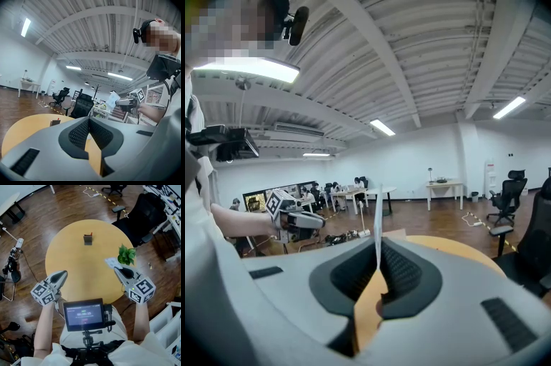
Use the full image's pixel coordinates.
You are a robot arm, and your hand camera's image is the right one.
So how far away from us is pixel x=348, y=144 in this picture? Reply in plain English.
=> Judging by eye, pixel x=348, y=144 is 5.02 m from the camera.
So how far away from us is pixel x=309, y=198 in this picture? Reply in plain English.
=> Judging by eye, pixel x=309, y=198 is 3.30 m from the camera.
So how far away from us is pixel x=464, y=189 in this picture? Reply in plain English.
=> Judging by eye, pixel x=464, y=189 is 2.86 m from the camera.
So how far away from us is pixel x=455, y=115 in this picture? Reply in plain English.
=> Judging by eye, pixel x=455, y=115 is 2.57 m from the camera.
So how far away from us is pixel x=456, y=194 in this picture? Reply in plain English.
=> Judging by eye, pixel x=456, y=194 is 2.98 m from the camera.
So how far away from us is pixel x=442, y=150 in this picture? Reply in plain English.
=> Judging by eye, pixel x=442, y=150 is 3.05 m from the camera.
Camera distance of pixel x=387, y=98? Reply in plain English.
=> Pixel x=387, y=98 sits 2.09 m from the camera.
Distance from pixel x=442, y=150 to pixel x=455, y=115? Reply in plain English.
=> The real-world distance between pixel x=455, y=115 and pixel x=442, y=150 is approximately 1.32 m.
